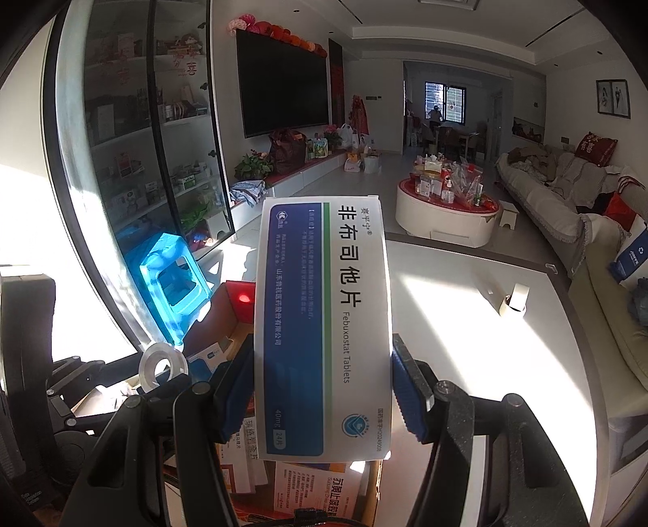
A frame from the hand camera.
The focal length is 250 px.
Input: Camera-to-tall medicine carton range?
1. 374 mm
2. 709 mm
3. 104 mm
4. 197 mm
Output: 3
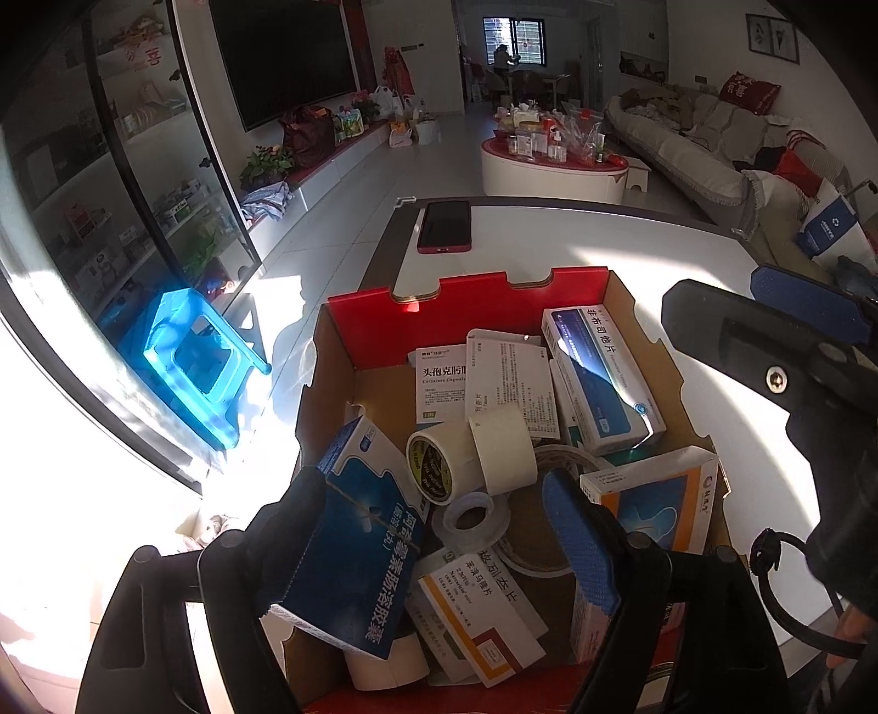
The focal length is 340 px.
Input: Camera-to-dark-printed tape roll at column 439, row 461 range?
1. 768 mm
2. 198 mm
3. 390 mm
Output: 2
